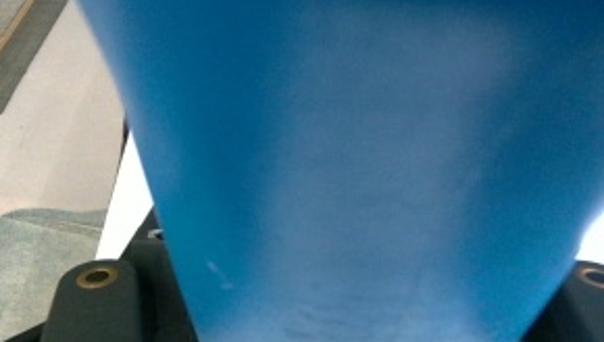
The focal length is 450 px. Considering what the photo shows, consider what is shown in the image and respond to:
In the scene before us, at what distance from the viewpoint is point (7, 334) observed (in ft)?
0.925

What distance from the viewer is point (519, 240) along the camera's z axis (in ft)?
0.179

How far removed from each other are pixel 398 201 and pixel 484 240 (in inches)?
0.51

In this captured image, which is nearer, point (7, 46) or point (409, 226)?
point (409, 226)

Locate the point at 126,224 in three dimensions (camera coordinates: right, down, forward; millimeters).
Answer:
(-85, 26, 215)

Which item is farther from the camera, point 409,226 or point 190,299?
point 190,299

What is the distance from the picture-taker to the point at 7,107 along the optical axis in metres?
1.119

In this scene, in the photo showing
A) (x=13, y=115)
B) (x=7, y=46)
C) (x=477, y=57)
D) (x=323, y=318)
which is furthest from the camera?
(x=7, y=46)

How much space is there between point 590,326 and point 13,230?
36.4 cm

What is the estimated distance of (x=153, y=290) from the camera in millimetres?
78

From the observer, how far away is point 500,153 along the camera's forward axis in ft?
0.145

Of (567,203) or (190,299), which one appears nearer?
(567,203)

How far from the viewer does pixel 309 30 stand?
0.037 metres

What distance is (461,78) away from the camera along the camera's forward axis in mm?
39

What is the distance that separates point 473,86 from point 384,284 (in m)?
0.029

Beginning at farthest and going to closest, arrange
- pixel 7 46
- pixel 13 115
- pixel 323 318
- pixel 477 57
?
pixel 7 46, pixel 13 115, pixel 323 318, pixel 477 57

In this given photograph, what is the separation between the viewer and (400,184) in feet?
0.153

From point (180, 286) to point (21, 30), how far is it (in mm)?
1547

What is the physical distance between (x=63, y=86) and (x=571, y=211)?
52.16 inches

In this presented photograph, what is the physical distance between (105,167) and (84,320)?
3.429 ft

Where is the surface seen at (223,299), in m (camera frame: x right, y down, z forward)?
(-0.012, 0.019, 0.066)

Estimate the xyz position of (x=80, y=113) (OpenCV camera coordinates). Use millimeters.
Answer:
(-564, -146, 1118)

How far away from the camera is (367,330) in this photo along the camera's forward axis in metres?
0.065
